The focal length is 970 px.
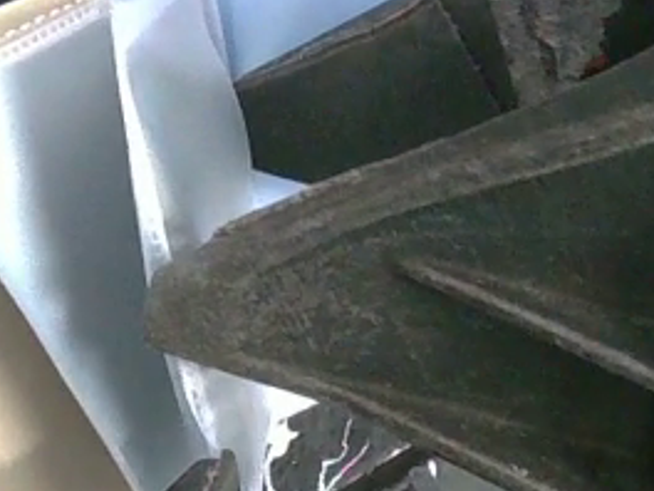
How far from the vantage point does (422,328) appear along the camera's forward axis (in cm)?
12.6

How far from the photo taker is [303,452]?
231 mm

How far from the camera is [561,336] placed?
0.390ft

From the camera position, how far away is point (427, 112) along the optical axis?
0.585ft

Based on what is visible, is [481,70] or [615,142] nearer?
[615,142]

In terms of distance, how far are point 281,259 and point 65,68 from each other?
0.051 m

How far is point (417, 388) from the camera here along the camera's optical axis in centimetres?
13.0

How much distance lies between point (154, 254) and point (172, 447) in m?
0.056

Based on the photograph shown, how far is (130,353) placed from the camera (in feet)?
0.546

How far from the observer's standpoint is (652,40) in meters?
0.172

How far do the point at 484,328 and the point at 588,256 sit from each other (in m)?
0.016

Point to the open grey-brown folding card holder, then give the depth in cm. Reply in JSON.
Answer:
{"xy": [23, 249], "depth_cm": 15.0}

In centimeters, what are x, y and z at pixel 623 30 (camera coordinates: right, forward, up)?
(5.1, 17.1, 3.6)

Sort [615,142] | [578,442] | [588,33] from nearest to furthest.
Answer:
[615,142] → [578,442] → [588,33]

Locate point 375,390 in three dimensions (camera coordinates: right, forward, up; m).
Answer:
(0.007, 0.130, -0.020)

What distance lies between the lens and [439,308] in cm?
12.4

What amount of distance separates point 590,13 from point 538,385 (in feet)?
0.240

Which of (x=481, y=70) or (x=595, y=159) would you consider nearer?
(x=595, y=159)
